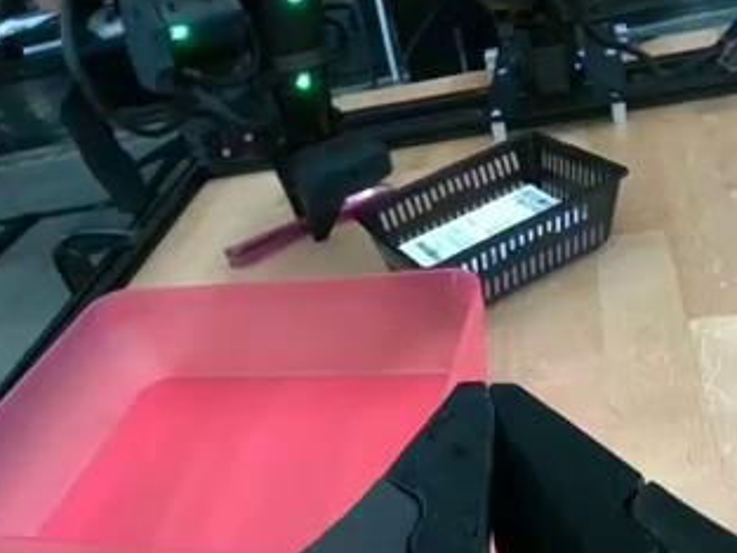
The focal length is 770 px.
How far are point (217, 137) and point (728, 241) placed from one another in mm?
354

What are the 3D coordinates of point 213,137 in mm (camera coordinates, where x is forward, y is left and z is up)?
(551, 110, 99)

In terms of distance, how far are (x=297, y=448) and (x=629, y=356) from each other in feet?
0.62

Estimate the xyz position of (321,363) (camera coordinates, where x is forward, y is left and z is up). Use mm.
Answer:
(467, 28, -53)

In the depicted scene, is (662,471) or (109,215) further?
(109,215)

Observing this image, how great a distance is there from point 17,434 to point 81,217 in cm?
284.1

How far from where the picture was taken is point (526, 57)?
669mm

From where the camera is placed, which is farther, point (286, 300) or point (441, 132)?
point (441, 132)

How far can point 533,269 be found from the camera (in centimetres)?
48.2

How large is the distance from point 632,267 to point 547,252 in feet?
0.18

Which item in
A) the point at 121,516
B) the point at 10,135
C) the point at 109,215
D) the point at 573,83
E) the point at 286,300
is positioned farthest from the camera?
the point at 10,135

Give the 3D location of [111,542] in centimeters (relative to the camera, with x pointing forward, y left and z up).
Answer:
(39.9, 13.3, -13.8)

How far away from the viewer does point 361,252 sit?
1.945ft

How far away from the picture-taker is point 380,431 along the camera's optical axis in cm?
41.7

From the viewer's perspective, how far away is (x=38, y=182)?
11.722 feet

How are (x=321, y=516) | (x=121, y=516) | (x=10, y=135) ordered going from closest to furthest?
(x=321, y=516) < (x=121, y=516) < (x=10, y=135)

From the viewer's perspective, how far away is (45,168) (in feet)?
12.15

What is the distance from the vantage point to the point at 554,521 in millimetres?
73

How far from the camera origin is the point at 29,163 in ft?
12.57

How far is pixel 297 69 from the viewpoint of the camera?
1.708 ft

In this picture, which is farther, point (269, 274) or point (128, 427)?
point (269, 274)

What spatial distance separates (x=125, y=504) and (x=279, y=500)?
0.09 metres

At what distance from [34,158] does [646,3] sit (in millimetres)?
3560
